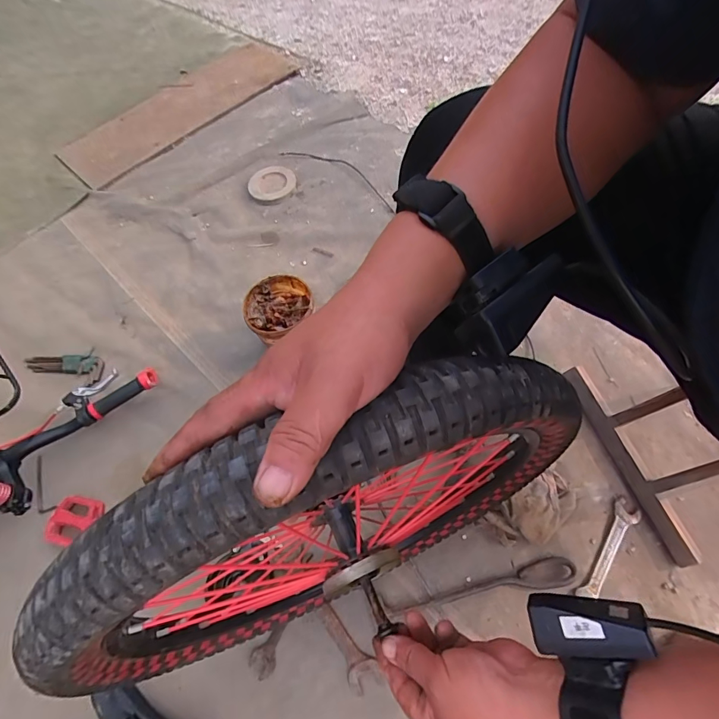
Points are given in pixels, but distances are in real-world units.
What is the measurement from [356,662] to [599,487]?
1.459 feet

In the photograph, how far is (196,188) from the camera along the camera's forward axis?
108.3cm

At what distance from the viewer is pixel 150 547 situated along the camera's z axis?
0.187 metres

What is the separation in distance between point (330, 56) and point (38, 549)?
1.476 meters

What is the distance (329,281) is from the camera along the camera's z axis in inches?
35.29

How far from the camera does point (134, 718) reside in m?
0.514

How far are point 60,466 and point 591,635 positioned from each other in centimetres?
81.0

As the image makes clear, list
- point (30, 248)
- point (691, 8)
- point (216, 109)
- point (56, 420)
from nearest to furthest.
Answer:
point (691, 8) < point (56, 420) < point (30, 248) < point (216, 109)

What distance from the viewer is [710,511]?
61.3 cm

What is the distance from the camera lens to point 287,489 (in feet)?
0.563

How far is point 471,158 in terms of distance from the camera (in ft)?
0.767

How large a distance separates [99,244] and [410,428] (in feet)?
3.623

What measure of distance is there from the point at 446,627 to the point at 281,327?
52.9 cm

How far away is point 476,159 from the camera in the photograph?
233 mm

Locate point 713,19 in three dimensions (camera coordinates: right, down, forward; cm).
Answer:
(16.8, -16.1, 19.0)

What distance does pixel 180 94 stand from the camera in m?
1.350

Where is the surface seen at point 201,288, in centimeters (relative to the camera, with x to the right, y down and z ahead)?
(-35.5, -16.0, 90.4)

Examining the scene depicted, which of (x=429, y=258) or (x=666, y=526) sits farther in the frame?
(x=666, y=526)

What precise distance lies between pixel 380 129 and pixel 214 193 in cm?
48.8

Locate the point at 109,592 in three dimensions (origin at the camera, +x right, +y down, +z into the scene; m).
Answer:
(-0.118, 0.110, 0.190)

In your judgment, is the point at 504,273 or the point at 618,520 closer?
the point at 504,273

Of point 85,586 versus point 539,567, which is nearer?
point 85,586

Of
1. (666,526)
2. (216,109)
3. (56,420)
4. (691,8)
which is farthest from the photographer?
(216,109)
